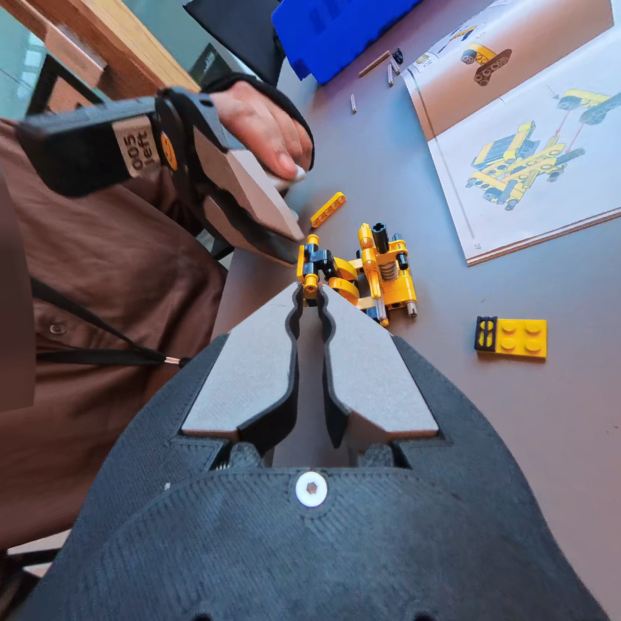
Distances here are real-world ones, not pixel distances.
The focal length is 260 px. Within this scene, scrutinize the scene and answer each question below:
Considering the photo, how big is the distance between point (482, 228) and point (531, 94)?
95mm

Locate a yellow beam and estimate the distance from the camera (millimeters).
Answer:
(327, 210), 241 millimeters

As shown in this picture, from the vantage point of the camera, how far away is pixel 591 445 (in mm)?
88

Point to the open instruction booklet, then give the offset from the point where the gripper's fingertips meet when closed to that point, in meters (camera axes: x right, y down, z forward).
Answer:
[537, 151], offset (0.124, -0.072, -0.011)

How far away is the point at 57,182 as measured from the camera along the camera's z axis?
168 mm

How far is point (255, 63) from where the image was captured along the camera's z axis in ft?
3.511

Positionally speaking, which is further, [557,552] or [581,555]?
[581,555]

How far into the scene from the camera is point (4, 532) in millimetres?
214

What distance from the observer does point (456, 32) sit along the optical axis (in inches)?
7.92

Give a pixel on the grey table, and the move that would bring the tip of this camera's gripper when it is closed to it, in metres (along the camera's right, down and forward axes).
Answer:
(539, 420), offset (0.087, 0.056, -0.054)

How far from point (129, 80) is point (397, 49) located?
35.93 inches

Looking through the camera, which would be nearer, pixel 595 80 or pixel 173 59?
pixel 595 80

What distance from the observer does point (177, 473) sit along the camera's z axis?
55mm

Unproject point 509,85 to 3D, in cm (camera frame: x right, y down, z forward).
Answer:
(12.9, -14.6, 16.9)

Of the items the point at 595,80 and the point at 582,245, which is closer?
the point at 582,245

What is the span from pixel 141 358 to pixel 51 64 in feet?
2.532

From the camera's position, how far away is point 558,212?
4.86 inches

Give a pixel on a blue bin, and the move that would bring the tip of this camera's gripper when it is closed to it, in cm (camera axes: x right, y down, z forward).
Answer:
[336, 30], offset (3.4, -34.8, 18.5)

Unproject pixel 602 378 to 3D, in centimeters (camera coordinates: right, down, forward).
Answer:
(10.4, 2.4, 9.3)

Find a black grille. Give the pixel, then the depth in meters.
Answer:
(486,334), 0.117 meters

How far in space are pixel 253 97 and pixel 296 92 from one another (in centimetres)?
35.7

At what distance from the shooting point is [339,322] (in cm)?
10.2
